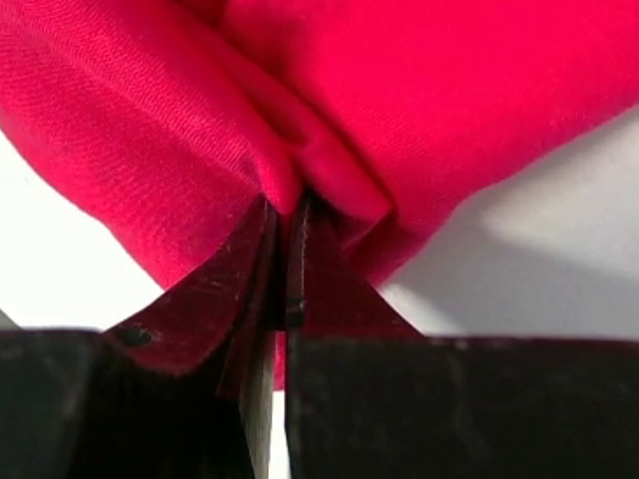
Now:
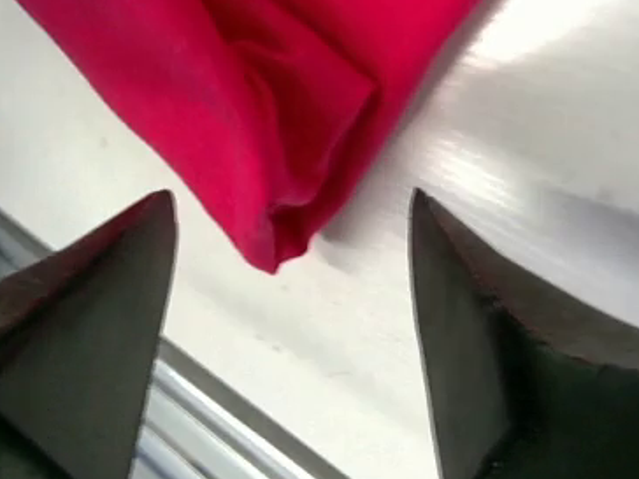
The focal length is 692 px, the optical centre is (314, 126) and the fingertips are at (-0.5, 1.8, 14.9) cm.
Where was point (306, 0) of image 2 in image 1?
[308, 79]
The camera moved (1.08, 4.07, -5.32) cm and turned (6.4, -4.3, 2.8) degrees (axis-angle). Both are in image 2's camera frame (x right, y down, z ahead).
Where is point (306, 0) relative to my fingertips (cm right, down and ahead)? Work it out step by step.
In image 1: (308, 79)
Lens distortion: small
Corrected for the turn = (308, 79) rotated by (-6.4, 4.3, -2.8) degrees = (360, 155)
Parallax in y = 155 − 0 = 155 px
Pixels from centre = 155 − 126 = 29 px
Depth = (focal length × move down − pixels from centre × move ahead) / parallax = (692 × 4.07 − 29 × (-5.32)) / 155 = (2816.44 − (-154.28)) / 155 = 2970.72 / 155 = 19.2 cm
Right of the camera = (x − centre x) × depth / focal length = (306 − 314) × 19.2 / 692 = -0.2 cm
Down from the camera = (y − centre y) × depth / focal length = (0 − 126) × 19.2 / 692 = -3.5 cm
Offset = (right, down, depth) − fingertips = (-0.2, -3.5, 19.2) − (-0.5, 1.8, 14.9) = (0.3, -5.3, 4.3) cm
Would the fingertips close on that exact spot? no
